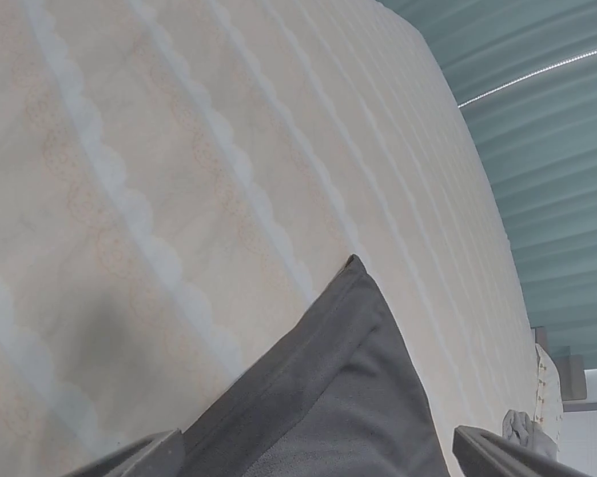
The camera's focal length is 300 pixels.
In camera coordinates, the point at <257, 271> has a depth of 181 mm.
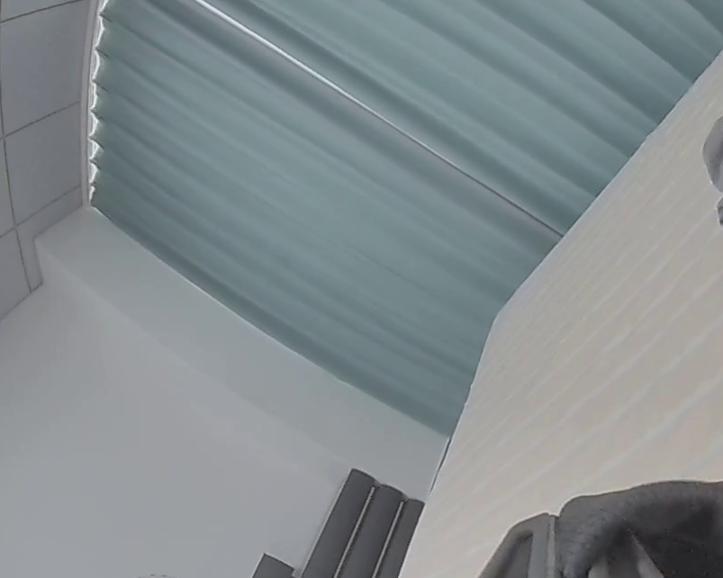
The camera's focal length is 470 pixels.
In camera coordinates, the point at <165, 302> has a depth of 2981 mm.
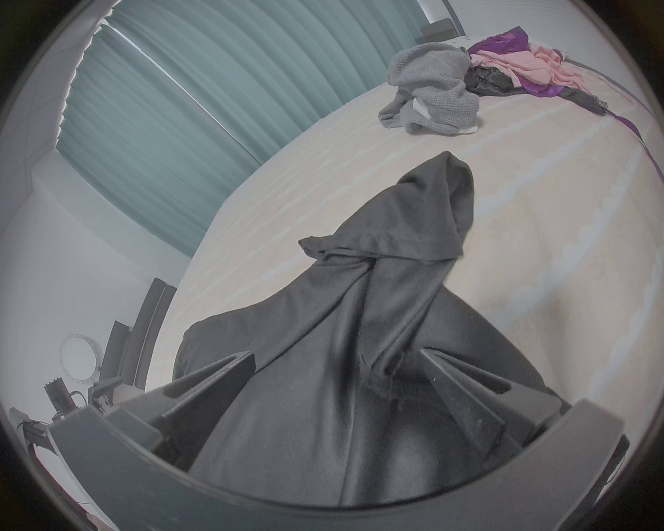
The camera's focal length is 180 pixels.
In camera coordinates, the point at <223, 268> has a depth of 373 mm.
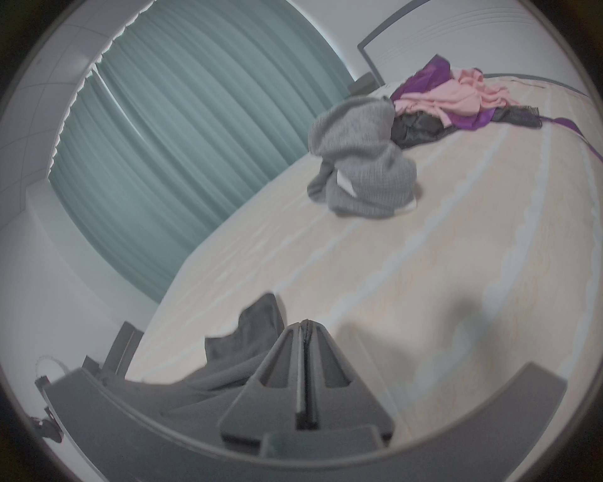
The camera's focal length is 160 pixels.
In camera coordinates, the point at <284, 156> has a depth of 1240 mm.
